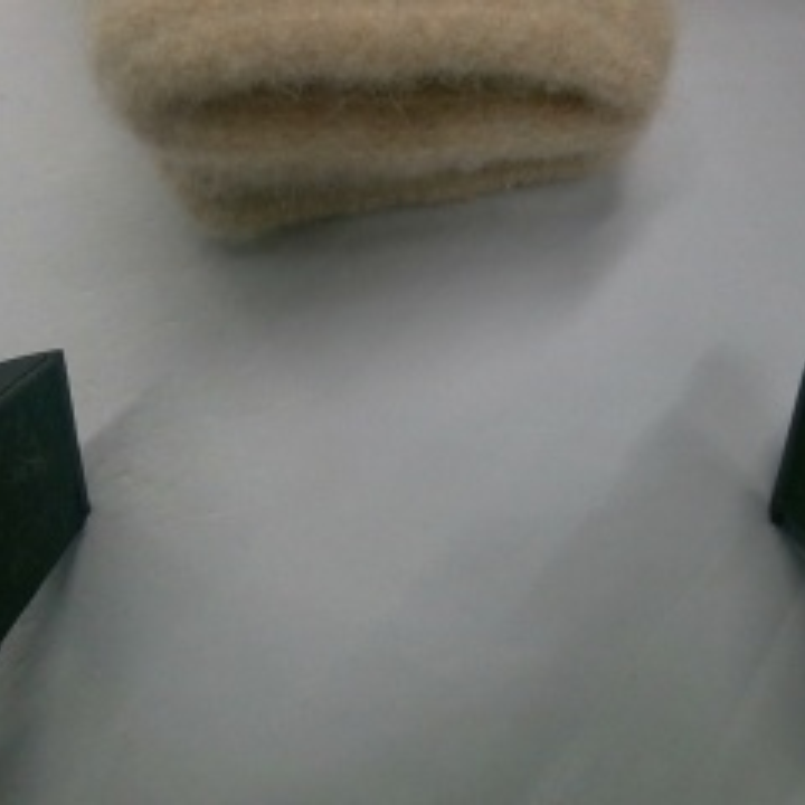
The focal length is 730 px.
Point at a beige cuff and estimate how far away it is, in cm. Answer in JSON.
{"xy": [384, 102], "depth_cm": 8.8}
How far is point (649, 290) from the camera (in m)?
0.114
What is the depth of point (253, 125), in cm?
8.5
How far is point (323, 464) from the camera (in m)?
0.101
